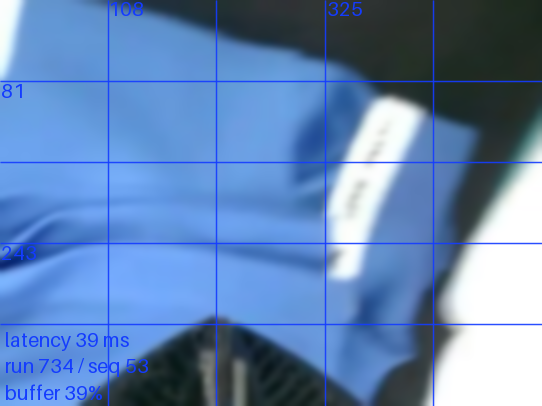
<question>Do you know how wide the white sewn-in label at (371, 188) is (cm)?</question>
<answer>Roughly 1.4 cm.</answer>
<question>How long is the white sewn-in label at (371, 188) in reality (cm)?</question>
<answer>Estimated 5.1 cm.</answer>
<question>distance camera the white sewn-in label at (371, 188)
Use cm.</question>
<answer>I'd estimate 16.3 cm.</answer>
